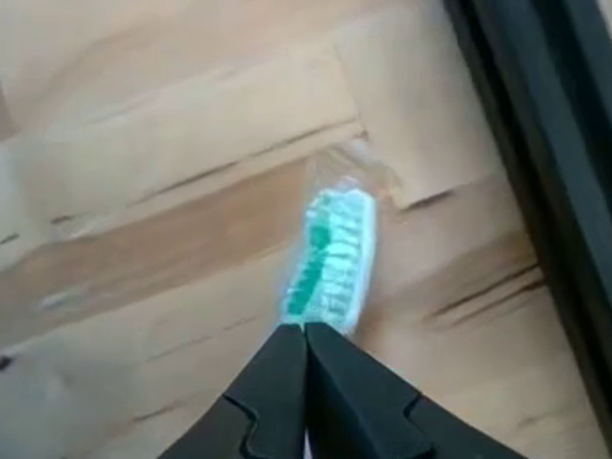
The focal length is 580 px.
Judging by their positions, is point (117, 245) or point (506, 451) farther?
point (117, 245)

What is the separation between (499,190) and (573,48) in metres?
0.032

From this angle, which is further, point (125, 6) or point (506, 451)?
point (125, 6)

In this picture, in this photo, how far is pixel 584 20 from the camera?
0.378ft

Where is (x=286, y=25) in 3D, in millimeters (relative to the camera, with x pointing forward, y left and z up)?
(129, 5, 45)

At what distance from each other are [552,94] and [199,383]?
0.092 meters

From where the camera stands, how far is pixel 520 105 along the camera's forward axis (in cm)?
11.8

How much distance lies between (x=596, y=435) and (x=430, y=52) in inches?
3.62

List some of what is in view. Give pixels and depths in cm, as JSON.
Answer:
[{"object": "green-bristled toothbrush", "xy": [332, 259], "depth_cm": 12.0}]

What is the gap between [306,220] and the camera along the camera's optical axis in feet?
0.413

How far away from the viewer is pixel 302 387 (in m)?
0.077

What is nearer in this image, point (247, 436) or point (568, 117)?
point (247, 436)

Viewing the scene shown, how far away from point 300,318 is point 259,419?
5.1 cm

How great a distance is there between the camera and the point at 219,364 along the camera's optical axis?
123 millimetres

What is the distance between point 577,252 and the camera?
0.117 m

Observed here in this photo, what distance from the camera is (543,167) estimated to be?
11.8 centimetres

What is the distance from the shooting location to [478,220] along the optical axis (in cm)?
13.0

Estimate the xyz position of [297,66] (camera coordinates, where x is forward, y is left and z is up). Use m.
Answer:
(0.128, 0.002, 0.036)
